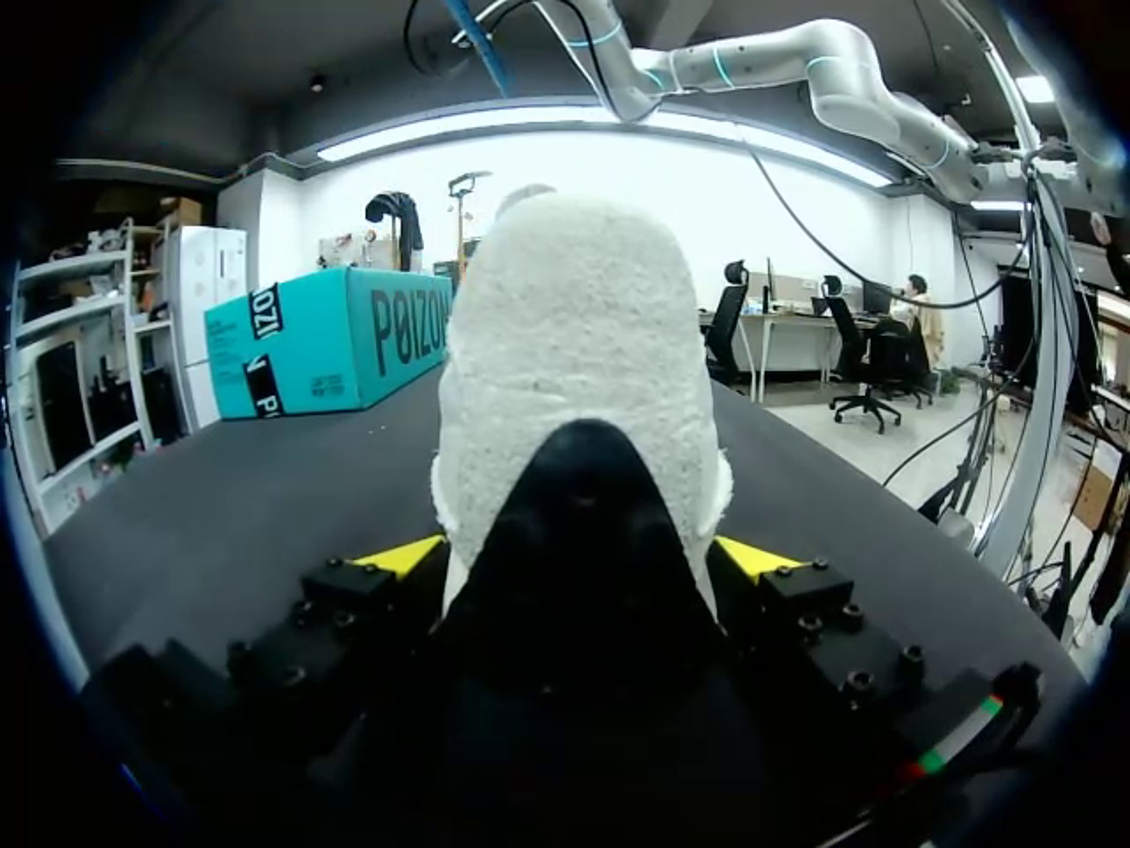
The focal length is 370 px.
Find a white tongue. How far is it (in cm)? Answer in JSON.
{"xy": [574, 318], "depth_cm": 6.8}
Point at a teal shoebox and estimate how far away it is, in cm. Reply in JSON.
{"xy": [331, 340], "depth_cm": 33.1}
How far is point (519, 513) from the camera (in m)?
0.068
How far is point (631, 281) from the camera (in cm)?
6.7
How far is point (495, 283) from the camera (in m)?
0.069
